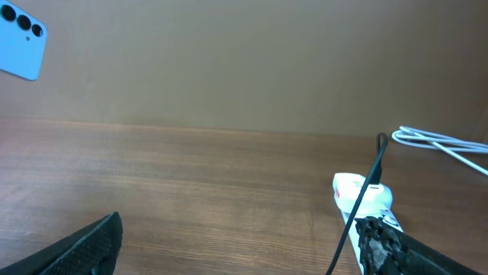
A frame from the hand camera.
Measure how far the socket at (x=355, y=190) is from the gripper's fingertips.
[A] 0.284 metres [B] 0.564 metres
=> A
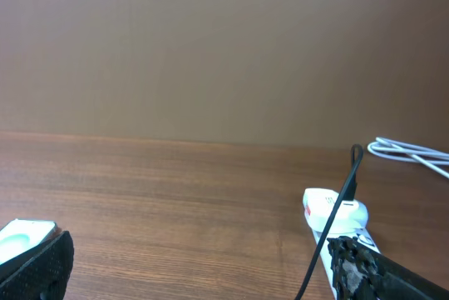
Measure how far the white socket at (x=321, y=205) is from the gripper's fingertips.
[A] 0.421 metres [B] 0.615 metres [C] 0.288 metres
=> C
